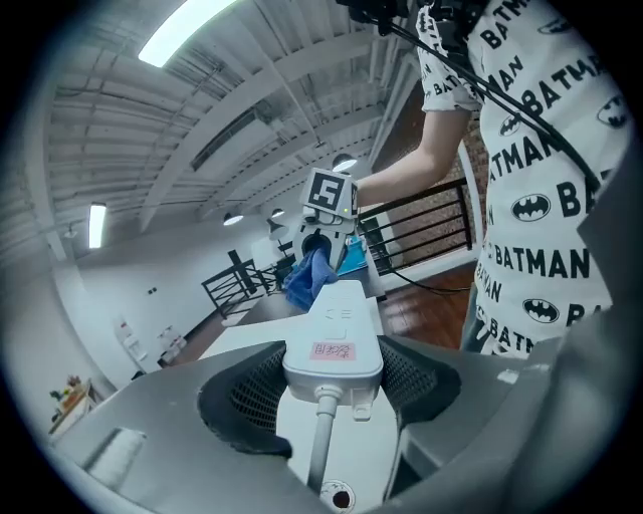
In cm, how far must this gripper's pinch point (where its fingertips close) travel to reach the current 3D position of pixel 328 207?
18.0

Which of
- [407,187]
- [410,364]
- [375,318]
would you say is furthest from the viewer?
[375,318]

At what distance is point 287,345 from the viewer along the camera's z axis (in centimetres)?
9.8

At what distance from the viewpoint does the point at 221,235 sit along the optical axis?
3778mm

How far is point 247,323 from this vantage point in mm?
679

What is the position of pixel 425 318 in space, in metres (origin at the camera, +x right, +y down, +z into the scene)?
(0.843, 0.508, 1.090)

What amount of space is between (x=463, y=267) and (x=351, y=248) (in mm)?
1608

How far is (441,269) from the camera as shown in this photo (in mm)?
1530

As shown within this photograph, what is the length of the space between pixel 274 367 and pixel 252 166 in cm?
382.6

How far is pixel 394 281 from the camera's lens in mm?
1695

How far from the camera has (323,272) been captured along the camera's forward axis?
0.735 ft

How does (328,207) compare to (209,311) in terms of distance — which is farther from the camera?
(209,311)

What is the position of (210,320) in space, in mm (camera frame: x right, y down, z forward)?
(-2679, 1461, 2901)

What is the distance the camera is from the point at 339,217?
0.825 feet

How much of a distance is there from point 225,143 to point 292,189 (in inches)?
123.01

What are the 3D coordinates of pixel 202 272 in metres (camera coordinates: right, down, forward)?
(-2.952, 0.341, 3.059)

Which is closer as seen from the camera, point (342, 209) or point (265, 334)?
point (342, 209)

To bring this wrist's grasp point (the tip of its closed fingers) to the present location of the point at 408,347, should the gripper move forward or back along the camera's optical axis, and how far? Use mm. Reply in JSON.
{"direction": "back", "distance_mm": 35}

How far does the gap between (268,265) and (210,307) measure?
3.36 metres

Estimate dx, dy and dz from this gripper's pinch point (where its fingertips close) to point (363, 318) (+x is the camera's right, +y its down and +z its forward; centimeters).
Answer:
(2.4, -0.3, 1.0)

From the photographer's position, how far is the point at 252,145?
1.96 metres

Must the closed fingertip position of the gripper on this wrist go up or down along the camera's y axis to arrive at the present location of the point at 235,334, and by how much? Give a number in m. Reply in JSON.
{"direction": "down", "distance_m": 0.305}

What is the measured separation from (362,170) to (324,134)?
1.95m

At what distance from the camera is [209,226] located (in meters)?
3.50

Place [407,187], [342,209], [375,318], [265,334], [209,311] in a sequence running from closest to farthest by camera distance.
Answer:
[342,209]
[407,187]
[375,318]
[265,334]
[209,311]

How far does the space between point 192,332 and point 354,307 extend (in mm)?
4041

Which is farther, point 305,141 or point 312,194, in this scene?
point 305,141
